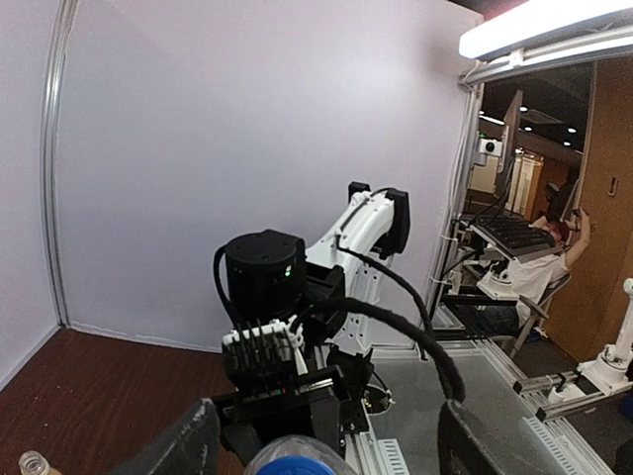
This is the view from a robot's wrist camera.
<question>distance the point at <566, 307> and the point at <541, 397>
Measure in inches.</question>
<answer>84.6 inches</answer>
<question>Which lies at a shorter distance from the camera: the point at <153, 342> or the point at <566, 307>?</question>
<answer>the point at <153, 342></answer>
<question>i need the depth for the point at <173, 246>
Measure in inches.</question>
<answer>28.7 inches</answer>
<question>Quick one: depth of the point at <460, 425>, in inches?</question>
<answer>3.0 inches</answer>
